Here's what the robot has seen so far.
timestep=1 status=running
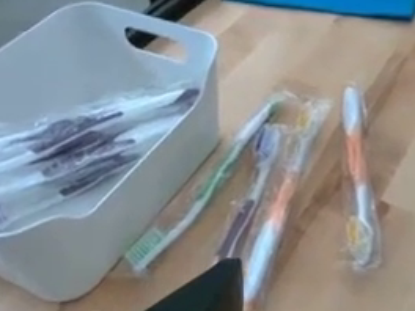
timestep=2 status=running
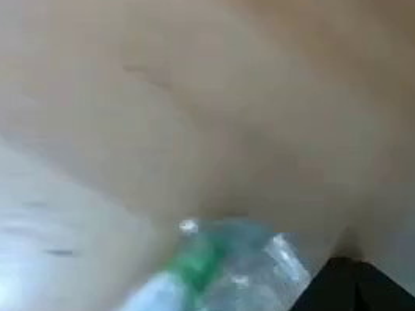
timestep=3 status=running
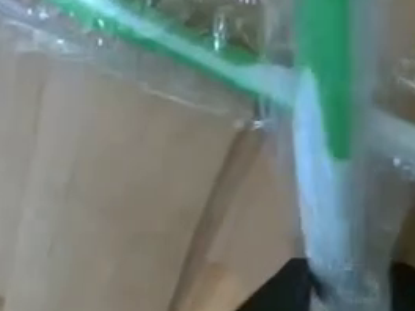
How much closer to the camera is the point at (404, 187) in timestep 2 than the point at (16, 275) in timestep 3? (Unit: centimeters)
4.6

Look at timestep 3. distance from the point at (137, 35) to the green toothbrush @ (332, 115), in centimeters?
3.3

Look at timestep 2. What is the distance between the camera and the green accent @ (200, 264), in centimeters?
10.8

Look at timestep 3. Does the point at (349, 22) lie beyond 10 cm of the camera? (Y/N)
N

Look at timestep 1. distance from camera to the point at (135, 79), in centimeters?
42.5

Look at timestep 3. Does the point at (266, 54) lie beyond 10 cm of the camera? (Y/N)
N

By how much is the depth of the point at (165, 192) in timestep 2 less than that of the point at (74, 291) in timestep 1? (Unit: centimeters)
21.6

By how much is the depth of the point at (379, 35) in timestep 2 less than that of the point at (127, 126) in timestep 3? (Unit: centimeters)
2.2

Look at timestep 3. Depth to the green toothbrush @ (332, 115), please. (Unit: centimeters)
7.9

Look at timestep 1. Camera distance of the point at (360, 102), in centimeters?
40.1

